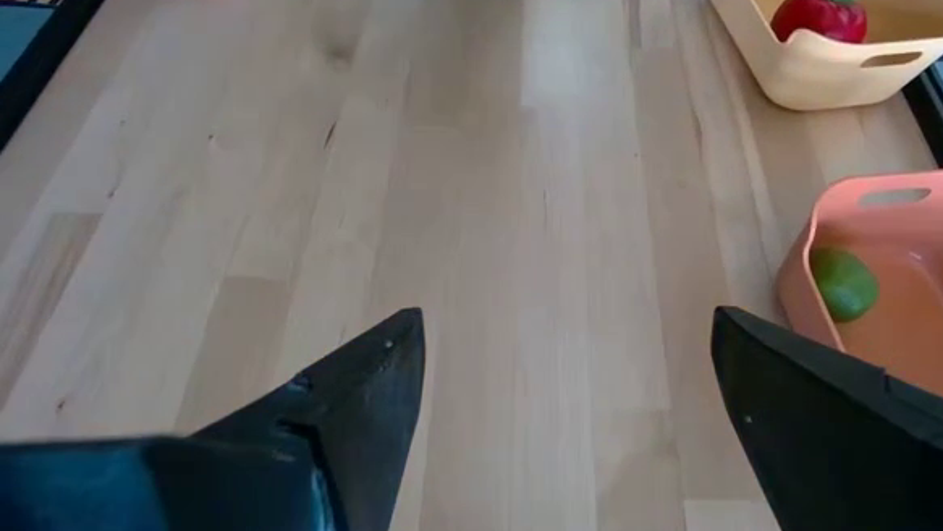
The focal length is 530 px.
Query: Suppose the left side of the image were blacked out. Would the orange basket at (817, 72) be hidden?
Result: no
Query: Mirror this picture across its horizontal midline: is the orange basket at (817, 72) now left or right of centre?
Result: right
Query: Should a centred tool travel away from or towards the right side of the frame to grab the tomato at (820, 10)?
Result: towards
